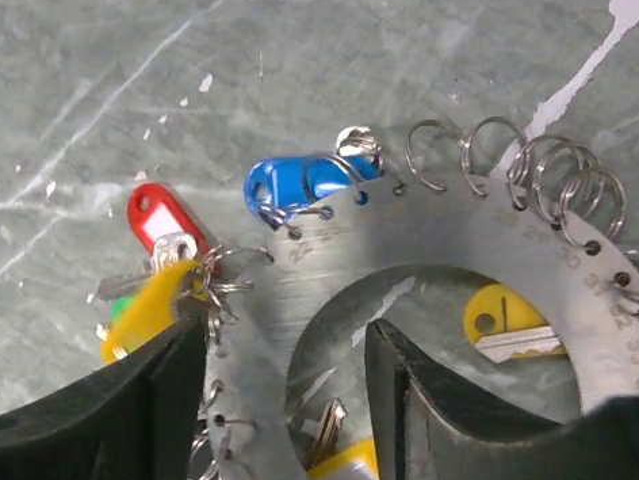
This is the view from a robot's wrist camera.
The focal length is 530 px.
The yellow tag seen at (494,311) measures 19mm across.
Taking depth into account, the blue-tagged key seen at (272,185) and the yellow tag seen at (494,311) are 80mm apart.
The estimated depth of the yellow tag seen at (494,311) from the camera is 157mm.
